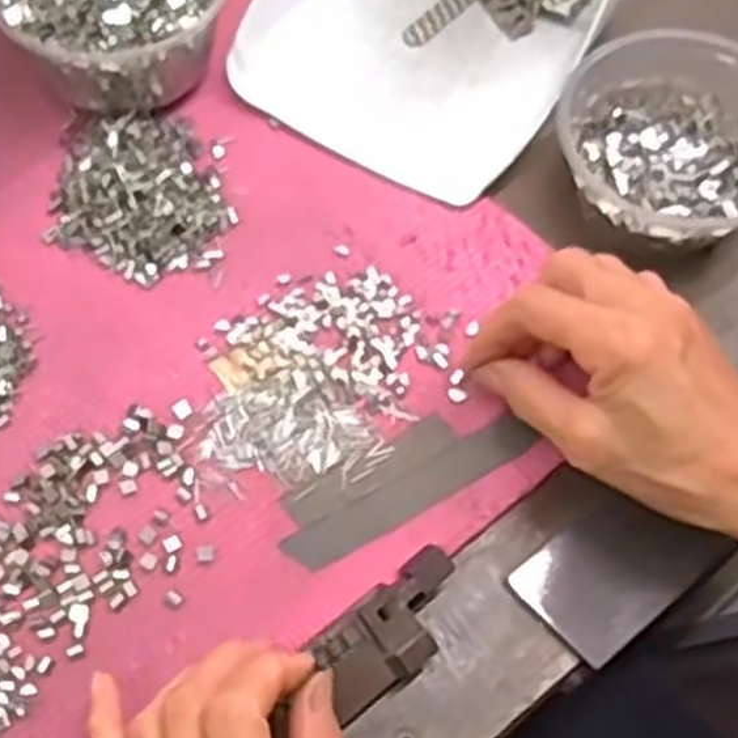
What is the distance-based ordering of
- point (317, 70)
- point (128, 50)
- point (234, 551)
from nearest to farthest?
point (234, 551) < point (128, 50) < point (317, 70)

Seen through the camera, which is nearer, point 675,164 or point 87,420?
point 87,420

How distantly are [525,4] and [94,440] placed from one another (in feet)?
1.049

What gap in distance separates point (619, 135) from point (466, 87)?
0.082 m

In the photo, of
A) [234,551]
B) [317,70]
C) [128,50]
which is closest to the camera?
[234,551]

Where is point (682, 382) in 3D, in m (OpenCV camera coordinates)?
(0.111, 0.006, 0.390)

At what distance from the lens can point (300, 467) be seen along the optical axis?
0.438 meters

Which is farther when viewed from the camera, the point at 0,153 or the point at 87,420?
the point at 0,153

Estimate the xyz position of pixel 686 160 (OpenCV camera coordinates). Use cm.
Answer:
(14.4, -9.5, 51.2)

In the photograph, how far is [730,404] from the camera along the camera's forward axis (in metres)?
0.393

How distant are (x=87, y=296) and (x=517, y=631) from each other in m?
0.241

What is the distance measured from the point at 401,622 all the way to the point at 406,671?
19 millimetres

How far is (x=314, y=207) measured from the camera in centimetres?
50.3

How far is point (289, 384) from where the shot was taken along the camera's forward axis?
1.496 feet

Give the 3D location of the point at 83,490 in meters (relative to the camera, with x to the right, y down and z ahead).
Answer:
(-0.120, 0.051, 0.425)

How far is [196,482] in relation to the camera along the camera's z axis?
432 mm

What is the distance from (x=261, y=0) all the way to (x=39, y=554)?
0.940 feet

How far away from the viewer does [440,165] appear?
1.707 feet

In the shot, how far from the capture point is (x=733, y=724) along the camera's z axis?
0.838 metres

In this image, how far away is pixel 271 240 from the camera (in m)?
0.493

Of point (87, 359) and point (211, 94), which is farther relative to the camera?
point (211, 94)

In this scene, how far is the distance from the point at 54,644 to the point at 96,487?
68 mm

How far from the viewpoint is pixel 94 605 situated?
0.403 metres
